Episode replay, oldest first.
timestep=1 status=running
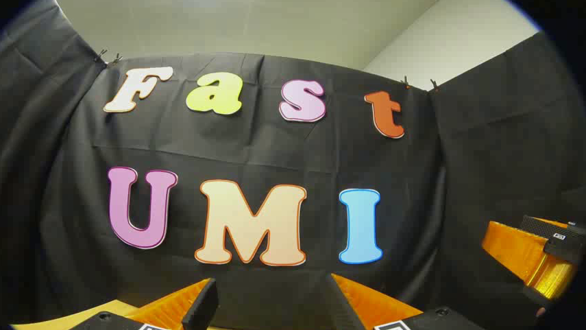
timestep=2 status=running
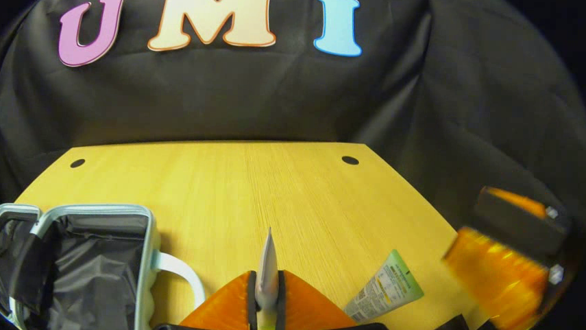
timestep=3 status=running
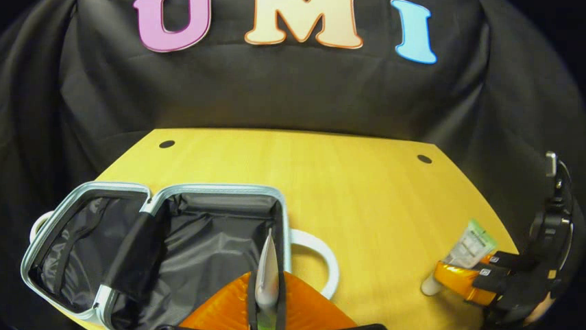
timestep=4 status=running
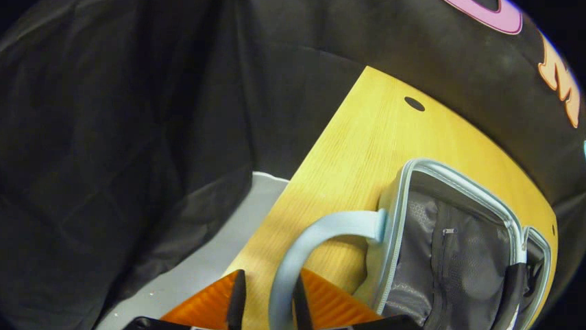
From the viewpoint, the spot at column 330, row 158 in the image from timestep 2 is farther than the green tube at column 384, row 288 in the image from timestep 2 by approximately nineteen inches.
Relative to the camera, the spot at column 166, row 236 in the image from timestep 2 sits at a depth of twelve inches.
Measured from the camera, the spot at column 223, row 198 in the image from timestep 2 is sixteen inches away.
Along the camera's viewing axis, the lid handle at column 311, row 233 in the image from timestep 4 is six inches out.
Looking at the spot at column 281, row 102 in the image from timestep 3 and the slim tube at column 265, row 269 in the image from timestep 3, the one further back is the spot at column 281, row 102 in the image from timestep 3.
